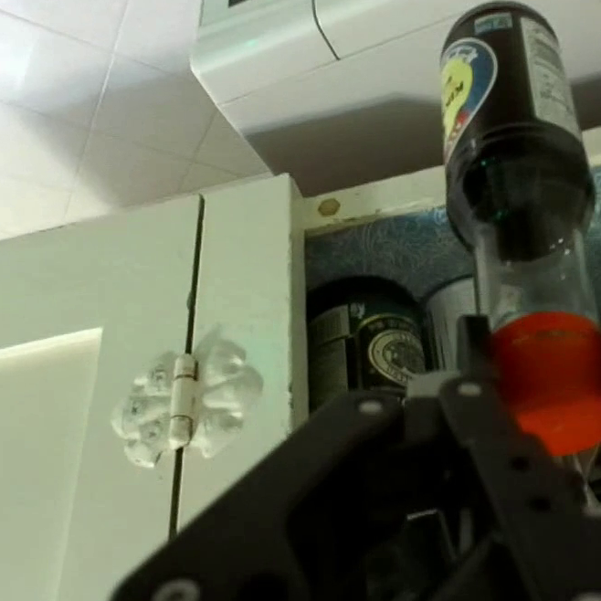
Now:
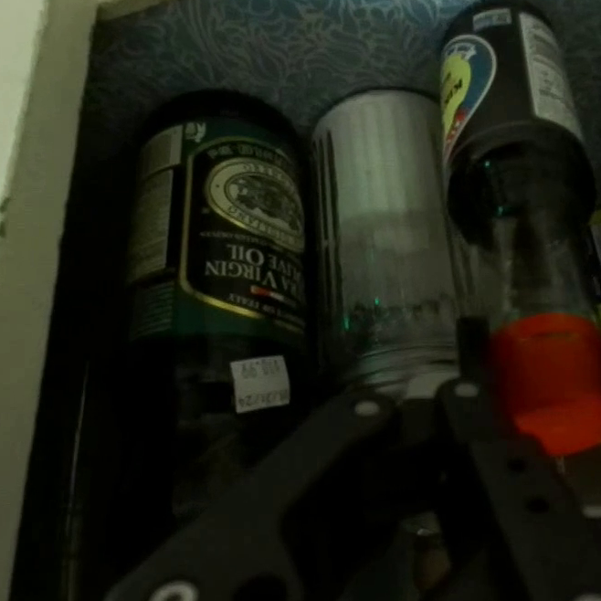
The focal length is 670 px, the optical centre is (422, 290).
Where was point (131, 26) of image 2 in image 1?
[319, 240]
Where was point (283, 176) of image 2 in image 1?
[415, 340]
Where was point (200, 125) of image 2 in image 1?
[360, 306]
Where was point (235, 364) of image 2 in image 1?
hidden
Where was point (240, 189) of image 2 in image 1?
[392, 353]
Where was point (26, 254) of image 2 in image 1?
[300, 417]
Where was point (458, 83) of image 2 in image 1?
moved
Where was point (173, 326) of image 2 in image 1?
hidden
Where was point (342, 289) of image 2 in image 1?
hidden
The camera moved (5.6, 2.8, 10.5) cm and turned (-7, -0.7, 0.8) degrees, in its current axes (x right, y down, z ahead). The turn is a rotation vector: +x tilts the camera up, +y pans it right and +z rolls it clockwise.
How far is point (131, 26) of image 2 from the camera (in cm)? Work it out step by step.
Match in image 1: (319, 240)
Lens distortion: small
With the camera's turn undone = (319, 240) rotated by (7, 0.7, -0.8) degrees = (324, 158)
Parallax in x = 324 - 131 = 193 px
Pixels from centre = 324 - 422 = -98 px
Depth = (focal length · move right - pixels from centre · move ahead) / parallax = (670 · 5.6 - (-98) · 10.5) / 193 = (3752 - (-1029)) / 193 = 4781 / 193 = 24.8 cm
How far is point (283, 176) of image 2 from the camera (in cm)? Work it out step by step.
Match in image 1: (415, 340)
Lens distortion: small
With the camera's turn undone = (415, 340) rotated by (7, 0.7, -0.8) degrees = (423, 258)
Parallax in x = 423 - 283 = 140 px
Pixels from centre = 423 - 422 = 1 px
Depth = (focal length · move right - pixels from centre · move ahead) / parallax = (670 · 5.6 - 1 · 10.5) / 140 = (3752 - 10.5) / 140 = 3741.5 / 140 = 26.7 cm
